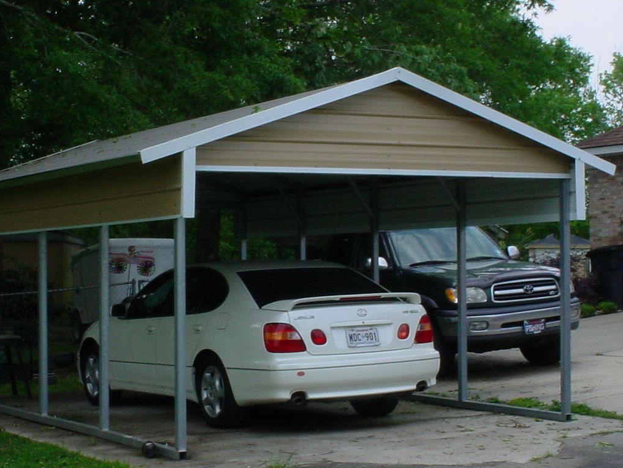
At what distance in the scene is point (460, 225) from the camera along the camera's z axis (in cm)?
1143

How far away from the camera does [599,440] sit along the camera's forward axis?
8918 millimetres

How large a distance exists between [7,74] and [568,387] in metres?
11.0

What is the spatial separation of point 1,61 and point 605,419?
1129 cm

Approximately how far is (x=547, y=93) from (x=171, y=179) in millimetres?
46957

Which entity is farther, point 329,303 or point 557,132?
point 557,132

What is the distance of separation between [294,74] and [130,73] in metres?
4.84

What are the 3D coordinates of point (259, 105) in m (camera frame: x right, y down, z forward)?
(-0.47, -1.17, 9.56)

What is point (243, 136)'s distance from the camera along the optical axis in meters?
8.74

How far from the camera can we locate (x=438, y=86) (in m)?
9.62

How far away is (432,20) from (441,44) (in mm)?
575

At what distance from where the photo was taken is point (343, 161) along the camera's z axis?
917 centimetres

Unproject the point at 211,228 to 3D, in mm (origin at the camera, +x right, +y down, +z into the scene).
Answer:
(-1819, -106, 18906)

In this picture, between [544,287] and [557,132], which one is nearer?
[544,287]

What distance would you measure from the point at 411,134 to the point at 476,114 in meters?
0.71

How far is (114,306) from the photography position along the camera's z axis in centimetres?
1172

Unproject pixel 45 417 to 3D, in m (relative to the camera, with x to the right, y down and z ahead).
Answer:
(-2.74, 1.89, 10.64)

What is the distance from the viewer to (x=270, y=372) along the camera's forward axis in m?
9.12

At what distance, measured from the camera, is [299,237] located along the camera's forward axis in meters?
13.5

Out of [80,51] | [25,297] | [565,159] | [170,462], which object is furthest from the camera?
[25,297]

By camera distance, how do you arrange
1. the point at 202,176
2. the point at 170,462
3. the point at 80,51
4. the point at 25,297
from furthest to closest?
1. the point at 25,297
2. the point at 80,51
3. the point at 202,176
4. the point at 170,462

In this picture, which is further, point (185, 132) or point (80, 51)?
point (80, 51)

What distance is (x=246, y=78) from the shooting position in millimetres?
16724
